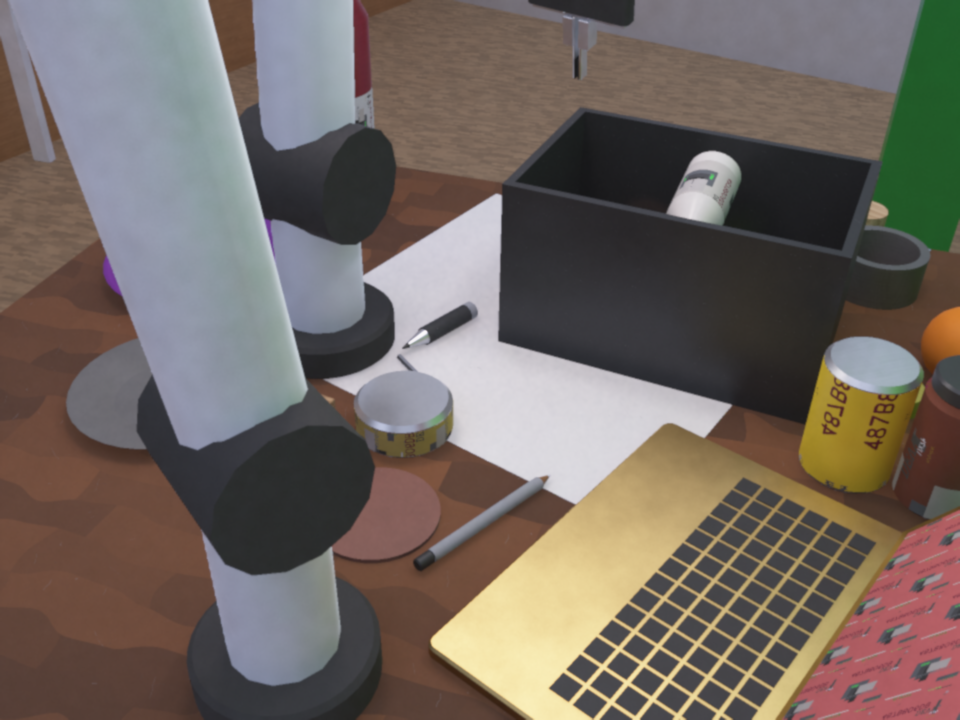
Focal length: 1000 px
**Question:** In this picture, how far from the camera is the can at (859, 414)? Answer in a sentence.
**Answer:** The depth is 763 millimetres.

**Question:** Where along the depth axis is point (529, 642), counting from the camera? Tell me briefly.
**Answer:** Roughly 672 millimetres from the viewpoint.

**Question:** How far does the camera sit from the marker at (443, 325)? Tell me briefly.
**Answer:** 976 millimetres.

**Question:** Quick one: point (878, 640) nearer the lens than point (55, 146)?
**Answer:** yep

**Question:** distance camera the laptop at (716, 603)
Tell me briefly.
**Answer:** Somewhere near 701 millimetres.

